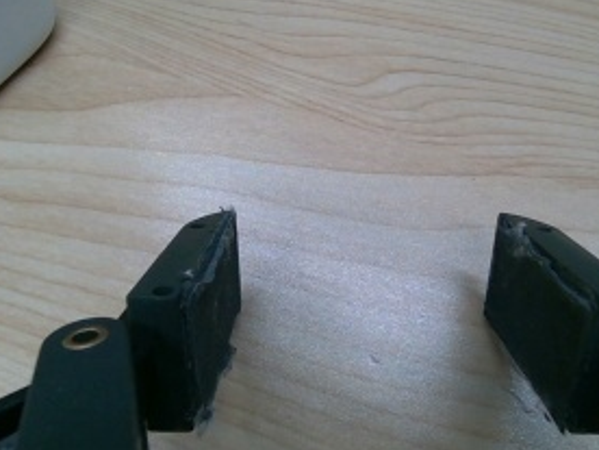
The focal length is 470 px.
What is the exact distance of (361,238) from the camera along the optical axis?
0.117 meters

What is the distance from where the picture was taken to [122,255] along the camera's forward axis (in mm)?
117

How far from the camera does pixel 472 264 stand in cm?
11.2

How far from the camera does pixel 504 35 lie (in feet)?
0.497

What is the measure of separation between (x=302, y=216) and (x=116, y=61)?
82mm

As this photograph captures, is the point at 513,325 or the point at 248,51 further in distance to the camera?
the point at 248,51

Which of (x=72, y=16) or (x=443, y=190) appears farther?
(x=72, y=16)

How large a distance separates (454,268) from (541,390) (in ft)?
0.134

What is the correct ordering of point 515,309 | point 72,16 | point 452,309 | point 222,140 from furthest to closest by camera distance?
point 72,16 → point 222,140 → point 452,309 → point 515,309

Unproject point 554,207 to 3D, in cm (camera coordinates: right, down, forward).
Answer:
(6.6, -0.5, 11.9)

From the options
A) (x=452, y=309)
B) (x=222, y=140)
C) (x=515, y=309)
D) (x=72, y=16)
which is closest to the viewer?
(x=515, y=309)

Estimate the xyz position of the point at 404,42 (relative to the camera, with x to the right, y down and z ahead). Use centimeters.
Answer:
(3.4, -5.9, 15.2)

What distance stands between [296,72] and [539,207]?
0.265ft

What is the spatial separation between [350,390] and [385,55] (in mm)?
103

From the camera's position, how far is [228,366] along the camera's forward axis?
0.332 feet

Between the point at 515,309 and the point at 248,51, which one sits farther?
the point at 248,51

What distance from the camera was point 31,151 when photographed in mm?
135

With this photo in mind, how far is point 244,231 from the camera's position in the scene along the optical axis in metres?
0.120

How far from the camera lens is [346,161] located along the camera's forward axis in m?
0.129

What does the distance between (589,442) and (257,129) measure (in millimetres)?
110

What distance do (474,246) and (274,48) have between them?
0.088 metres

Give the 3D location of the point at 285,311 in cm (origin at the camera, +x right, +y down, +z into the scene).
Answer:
(-0.3, 2.0, 10.8)

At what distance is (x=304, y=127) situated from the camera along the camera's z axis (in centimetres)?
13.5
